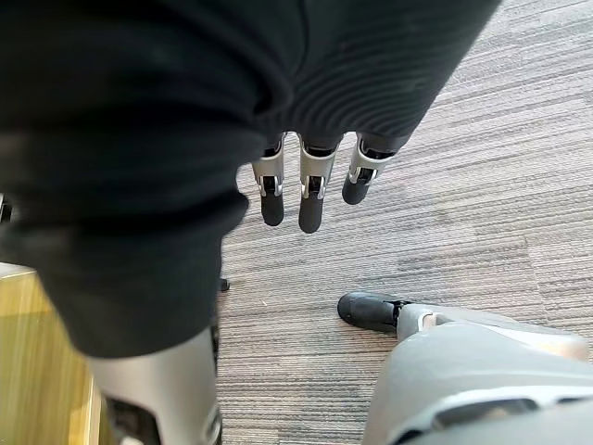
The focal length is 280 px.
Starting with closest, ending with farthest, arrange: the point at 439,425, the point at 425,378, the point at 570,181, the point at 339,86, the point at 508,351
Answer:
the point at 339,86 → the point at 439,425 → the point at 425,378 → the point at 508,351 → the point at 570,181

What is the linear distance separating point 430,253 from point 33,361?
0.59m

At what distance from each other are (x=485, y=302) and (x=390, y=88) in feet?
1.70

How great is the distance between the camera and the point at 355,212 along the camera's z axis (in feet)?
1.84

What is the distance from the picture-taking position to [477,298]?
46.1cm

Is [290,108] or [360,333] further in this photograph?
[360,333]

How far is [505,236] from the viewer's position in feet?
1.53

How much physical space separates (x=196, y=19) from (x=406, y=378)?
0.17 m

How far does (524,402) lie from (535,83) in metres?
0.63

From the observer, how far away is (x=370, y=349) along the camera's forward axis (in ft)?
1.64

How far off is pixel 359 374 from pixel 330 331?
8.6cm

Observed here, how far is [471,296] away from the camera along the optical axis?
46.5cm

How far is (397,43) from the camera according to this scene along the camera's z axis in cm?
4.9

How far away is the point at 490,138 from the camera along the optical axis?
19.83 inches

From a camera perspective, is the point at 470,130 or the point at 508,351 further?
the point at 470,130

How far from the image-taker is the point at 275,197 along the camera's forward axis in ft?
0.50

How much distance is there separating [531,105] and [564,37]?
0.15 metres

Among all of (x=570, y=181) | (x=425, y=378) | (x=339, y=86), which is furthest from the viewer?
(x=570, y=181)

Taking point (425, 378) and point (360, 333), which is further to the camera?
point (360, 333)

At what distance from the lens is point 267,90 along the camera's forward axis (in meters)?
0.05

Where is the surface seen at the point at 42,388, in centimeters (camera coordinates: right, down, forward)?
(-28.5, 18.1, 31.6)

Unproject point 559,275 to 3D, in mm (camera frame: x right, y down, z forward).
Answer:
(422, 69, 430)

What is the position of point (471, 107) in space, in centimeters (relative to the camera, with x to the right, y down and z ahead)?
(34.4, -23.6, 52.6)
